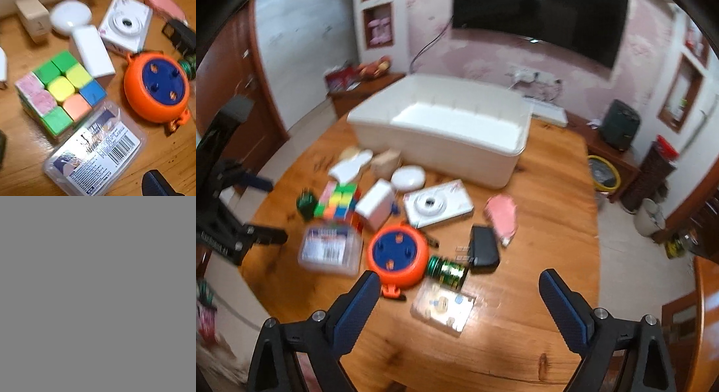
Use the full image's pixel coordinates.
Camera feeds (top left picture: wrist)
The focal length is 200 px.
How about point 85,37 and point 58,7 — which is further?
point 58,7

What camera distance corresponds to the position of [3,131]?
0.184 m

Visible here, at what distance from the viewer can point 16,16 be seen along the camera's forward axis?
0.231 metres

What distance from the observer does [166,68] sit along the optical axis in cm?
20.8

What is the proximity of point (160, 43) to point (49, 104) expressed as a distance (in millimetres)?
187

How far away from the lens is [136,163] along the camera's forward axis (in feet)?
0.665

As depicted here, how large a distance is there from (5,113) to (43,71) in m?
0.072

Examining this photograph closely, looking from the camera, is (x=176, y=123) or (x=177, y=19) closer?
(x=176, y=123)

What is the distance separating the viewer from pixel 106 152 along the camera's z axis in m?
0.165

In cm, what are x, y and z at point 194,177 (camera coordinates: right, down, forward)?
(12.1, 9.0, 21.3)

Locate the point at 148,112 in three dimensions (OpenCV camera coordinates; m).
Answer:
(0.049, 0.013, 0.195)

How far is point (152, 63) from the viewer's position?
0.207 m

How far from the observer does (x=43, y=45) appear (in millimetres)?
224

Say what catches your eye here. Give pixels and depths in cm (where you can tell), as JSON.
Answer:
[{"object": "colourful cube", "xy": [60, 94], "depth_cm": 15.1}, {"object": "clear plastic box", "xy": [95, 154]}, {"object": "orange round reel", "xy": [156, 86], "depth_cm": 19.3}]

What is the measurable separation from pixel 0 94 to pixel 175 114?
0.183 metres

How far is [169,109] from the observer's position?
0.193 meters

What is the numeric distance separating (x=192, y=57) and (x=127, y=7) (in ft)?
0.338
